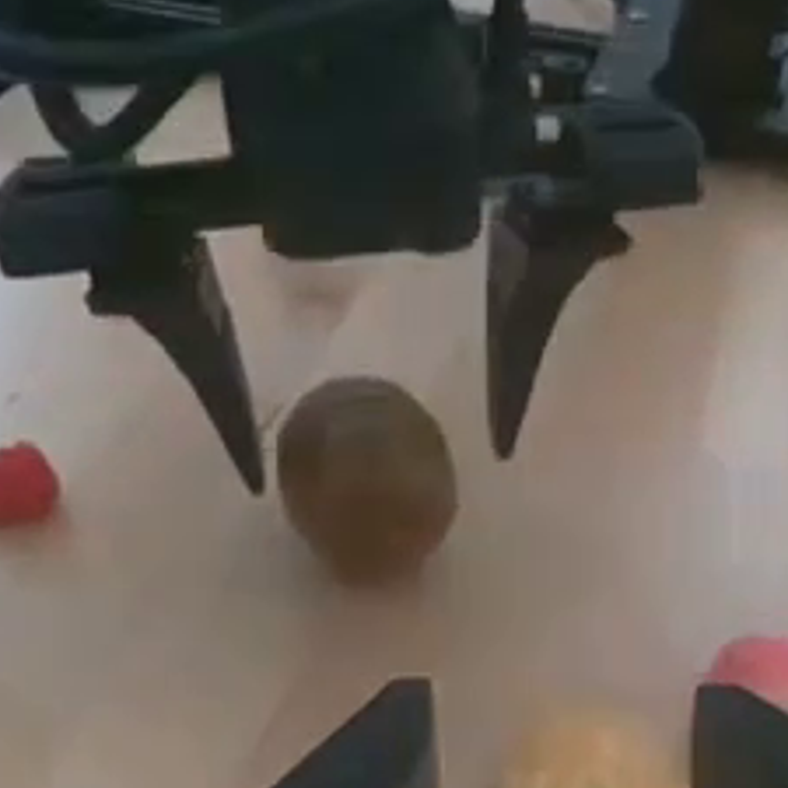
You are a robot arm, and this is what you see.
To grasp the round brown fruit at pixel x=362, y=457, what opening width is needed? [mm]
Approx. 51 mm.
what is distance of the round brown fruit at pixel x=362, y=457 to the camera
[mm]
Approx. 324 mm.
